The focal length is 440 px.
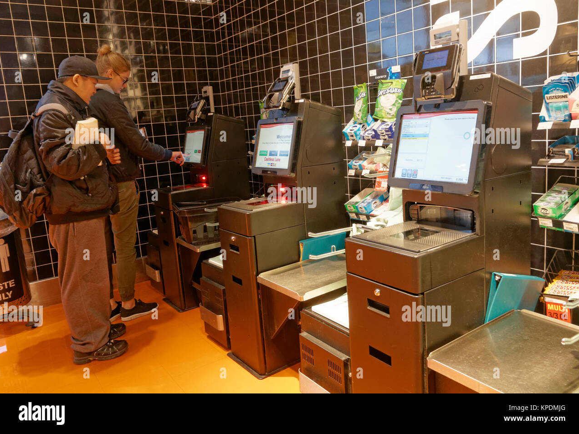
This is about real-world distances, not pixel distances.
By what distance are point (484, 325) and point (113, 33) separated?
4.46m

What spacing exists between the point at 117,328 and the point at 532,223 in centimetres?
312

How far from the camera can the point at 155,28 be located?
478cm

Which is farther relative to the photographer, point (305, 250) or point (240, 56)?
point (240, 56)

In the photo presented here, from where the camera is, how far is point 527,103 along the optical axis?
6.42 ft

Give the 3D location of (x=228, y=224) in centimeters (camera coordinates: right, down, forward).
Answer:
(-40, 5, 289)

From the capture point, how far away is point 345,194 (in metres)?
3.26

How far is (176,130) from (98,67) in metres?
1.31

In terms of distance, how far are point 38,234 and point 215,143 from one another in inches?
80.0

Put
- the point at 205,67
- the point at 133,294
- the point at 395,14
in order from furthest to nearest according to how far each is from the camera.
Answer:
the point at 205,67, the point at 133,294, the point at 395,14

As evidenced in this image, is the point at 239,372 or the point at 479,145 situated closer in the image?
the point at 479,145

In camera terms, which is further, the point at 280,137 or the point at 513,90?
the point at 280,137

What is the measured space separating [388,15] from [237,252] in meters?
1.81

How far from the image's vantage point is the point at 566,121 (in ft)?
5.93

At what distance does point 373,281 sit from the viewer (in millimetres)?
1772

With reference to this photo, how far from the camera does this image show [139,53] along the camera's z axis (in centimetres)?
471

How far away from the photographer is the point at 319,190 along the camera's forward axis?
301cm

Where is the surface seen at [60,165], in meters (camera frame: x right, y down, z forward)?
(-1.41, -0.31, 2.72)

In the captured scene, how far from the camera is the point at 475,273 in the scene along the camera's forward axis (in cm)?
180

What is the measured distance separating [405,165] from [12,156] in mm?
2405

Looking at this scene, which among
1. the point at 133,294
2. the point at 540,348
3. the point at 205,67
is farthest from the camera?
the point at 205,67

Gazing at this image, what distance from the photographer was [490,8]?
2.23 meters

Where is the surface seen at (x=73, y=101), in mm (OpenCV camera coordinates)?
(-1451, -774, 2963)
